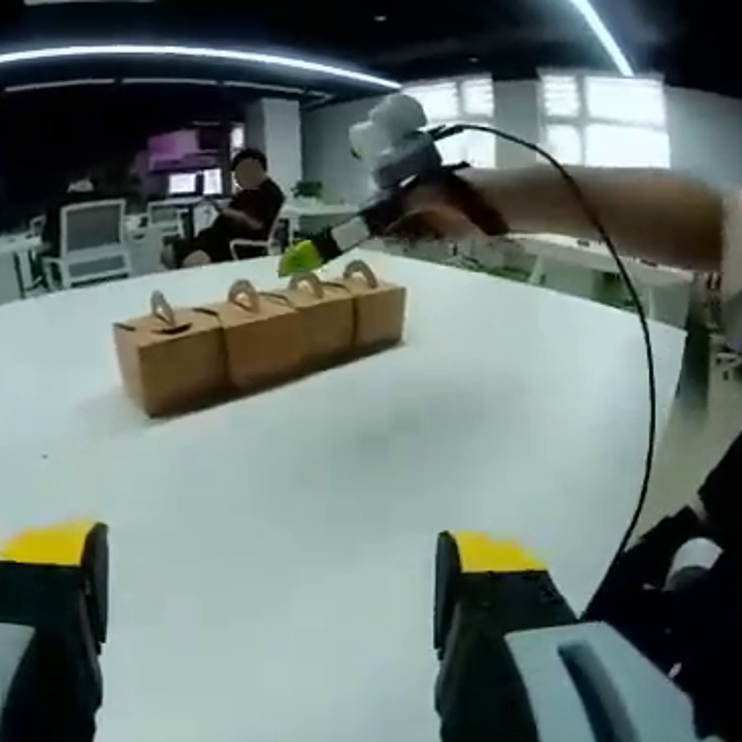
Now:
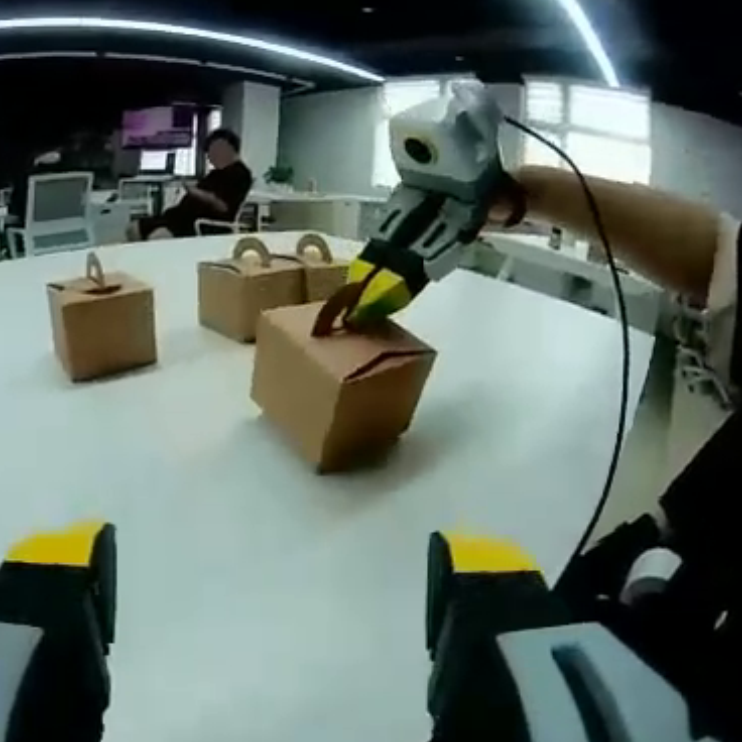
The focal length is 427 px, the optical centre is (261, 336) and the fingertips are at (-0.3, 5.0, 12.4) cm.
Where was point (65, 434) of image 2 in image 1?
[147, 470]
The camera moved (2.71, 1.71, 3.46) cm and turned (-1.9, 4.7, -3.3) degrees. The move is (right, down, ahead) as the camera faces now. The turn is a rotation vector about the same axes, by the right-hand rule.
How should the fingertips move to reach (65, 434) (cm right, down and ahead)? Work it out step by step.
Same point in image 1: (147, 470)
Lens distortion: too large to triangulate
Estimated depth ≈ 31.6 cm
Right of the camera ≈ -16.0 cm
Down from the camera ≈ 8.0 cm
From the fingertips = (right, down, depth) − fingertips = (-16.0, 8.0, 31.6) − (-0.3, 5.0, 12.4) = (-15.7, 3.0, 19.2) cm
Would the fingertips close on that exact spot? no
